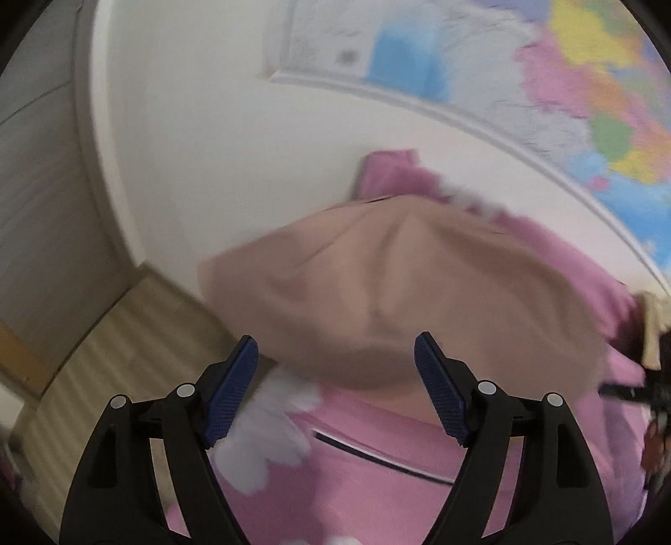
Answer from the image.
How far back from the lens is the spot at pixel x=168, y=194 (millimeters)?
480mm
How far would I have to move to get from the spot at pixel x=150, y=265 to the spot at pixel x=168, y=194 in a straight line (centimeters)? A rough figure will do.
39cm
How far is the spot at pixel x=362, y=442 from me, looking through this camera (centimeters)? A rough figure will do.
13cm
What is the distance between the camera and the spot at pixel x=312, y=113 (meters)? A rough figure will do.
0.30m
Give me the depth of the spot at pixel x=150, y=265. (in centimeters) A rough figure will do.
73cm
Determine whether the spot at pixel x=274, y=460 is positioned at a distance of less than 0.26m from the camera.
yep
